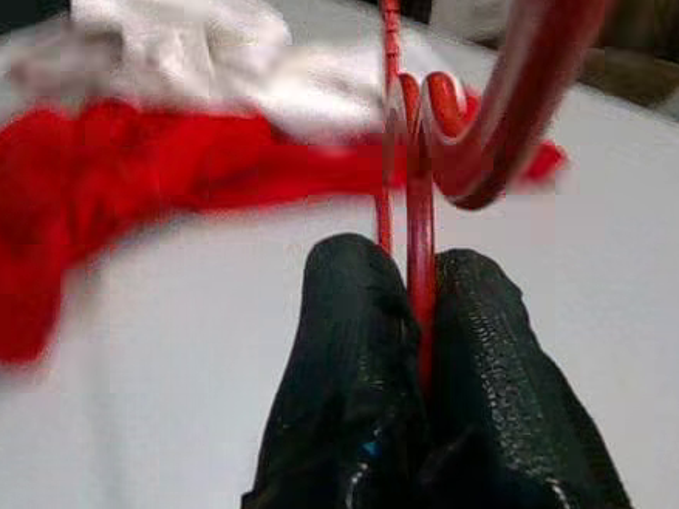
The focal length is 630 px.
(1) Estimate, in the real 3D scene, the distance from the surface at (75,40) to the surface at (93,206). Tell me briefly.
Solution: 14.2 centimetres
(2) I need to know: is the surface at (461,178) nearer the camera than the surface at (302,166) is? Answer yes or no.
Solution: yes
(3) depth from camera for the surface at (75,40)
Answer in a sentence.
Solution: The camera is 39.9 centimetres from the surface at (75,40).
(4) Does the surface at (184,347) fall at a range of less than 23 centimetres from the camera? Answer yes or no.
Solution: no
